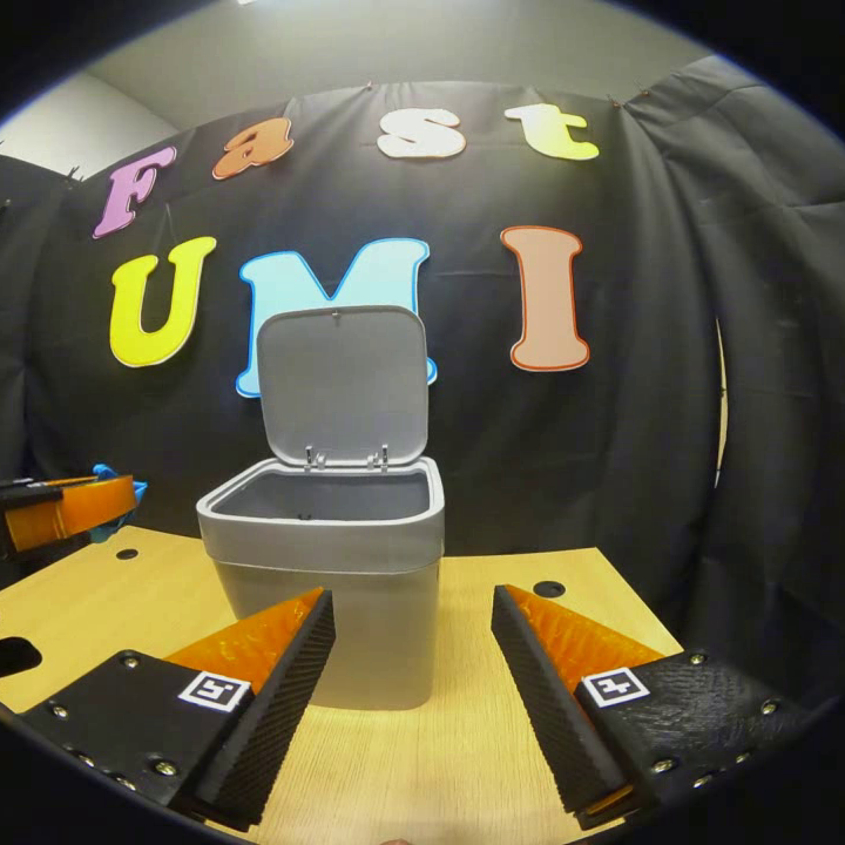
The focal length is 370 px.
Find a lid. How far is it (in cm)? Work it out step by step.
Pixel: (342, 356)
Edges: (259, 386), (426, 386)
Size in the image = 426 − 259 = 167 px
Real size ≈ 18.9 cm
Depth = focal length × real size ÷ size in the image = 370 × 18.9 ÷ 167 = 41.9 cm
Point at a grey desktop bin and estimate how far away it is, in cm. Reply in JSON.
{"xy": [331, 512], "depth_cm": 44.3}
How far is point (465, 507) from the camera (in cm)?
67.5
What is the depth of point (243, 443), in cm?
64.8
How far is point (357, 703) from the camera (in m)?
0.31
